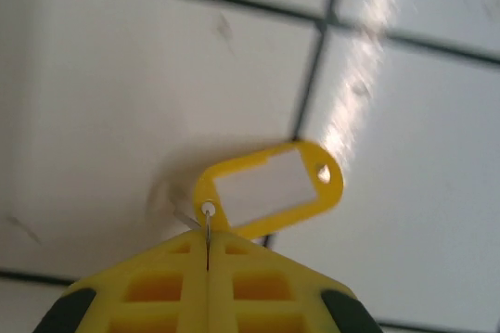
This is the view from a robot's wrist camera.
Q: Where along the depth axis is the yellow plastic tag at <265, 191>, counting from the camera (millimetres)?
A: approximately 109 millimetres
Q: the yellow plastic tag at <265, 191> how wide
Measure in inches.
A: approximately 1 inch
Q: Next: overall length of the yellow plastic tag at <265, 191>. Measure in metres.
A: approximately 0.05 metres
